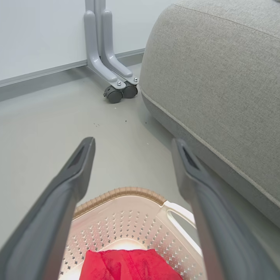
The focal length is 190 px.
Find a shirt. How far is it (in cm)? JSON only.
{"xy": [128, 264], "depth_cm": 27.0}
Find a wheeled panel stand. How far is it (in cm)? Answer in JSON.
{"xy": [112, 78], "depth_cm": 64.3}
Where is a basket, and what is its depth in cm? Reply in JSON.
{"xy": [128, 218], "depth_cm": 30.0}
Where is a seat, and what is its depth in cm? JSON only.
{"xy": [267, 97], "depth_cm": 27.2}
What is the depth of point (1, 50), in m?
0.515
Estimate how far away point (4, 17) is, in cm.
47.5
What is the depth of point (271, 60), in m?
0.264
